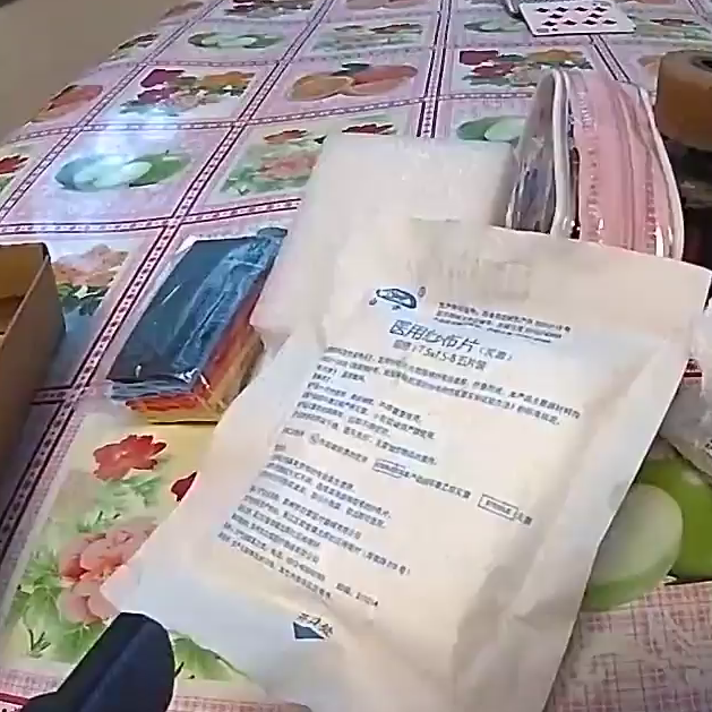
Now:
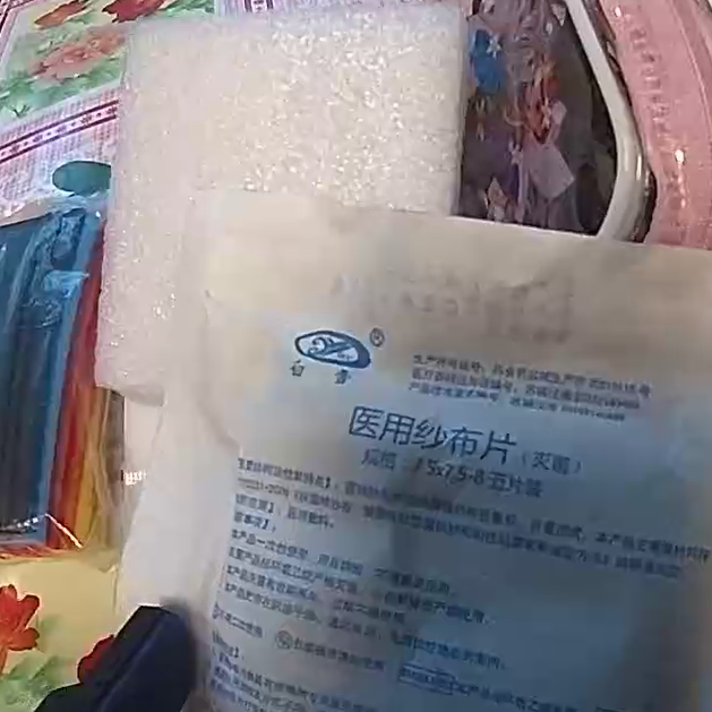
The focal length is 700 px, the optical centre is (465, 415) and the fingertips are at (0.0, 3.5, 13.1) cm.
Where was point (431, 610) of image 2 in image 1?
[405, 429]
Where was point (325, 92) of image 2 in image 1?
[426, 183]
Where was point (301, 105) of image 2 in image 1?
[412, 189]
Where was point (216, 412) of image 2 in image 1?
[321, 326]
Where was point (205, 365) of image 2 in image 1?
[322, 304]
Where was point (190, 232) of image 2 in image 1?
[334, 244]
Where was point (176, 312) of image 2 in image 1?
[313, 288]
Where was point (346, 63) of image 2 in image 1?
[442, 169]
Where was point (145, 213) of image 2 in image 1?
[309, 235]
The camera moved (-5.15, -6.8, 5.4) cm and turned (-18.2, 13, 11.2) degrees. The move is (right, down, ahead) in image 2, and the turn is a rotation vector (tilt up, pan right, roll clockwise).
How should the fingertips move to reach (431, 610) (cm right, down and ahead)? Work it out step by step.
Same point in image 1: (405, 429)
Lens distortion: small
Without the rotation = (405, 429) rotated by (18.2, -13, -11.2) degrees = (213, 225)
Parallax in y = 225 - 610 = -385 px
Pixels from centre = 225 - 415 = -190 px
Depth = (focal length · move down - pixels from centre · move ahead) / parallax = (700 · (-6.8) - (-190) · 5.4) / (-385) = (-4760 - (-1026)) / (-385) = -3734 / (-385) = 9.7 cm
Right of the camera = (x - centre x) · depth / focal length = (431 - 465) · 9.7 / 700 = -0.5 cm
Down from the camera = (y - centre y) · depth / focal length = (610 - 415) · 9.7 / 700 = 2.7 cm
From the fingertips = (right, down, depth) - fingertips = (-0.5, 2.7, 9.7) - (0.0, 3.5, 13.1) = (-0.5, -0.8, -3.4) cm
Would the fingertips close on that exact spot? maybe
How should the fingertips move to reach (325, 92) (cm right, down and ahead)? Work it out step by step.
Same point in image 1: (426, 183)
Lens distortion: noticeable, but triangulation still works here
Without the rotation = (426, 183) rotated by (18.2, -13, -11.2) degrees = (157, -91)
Parallax in y = -91 - 92 = -183 px
Pixels from centre = -91 - 415 = -506 px
Depth = (focal length · move down - pixels from centre · move ahead) / parallax = (700 · (-6.8) - (-506) · 5.4) / (-183) = (-4760 - (-2732.4)) / (-183) = -2027.6 / (-183) = 11.1 cm
Right of the camera ≈ -2.4 cm
Down from the camera ≈ -5.6 cm
From the fingertips = (right, down, depth) - fingertips = (-2.4, -5.6, 11.1) - (0.0, 3.5, 13.1) = (-2.4, -9.1, -2.0) cm
Would the fingertips close on that exact spot? no
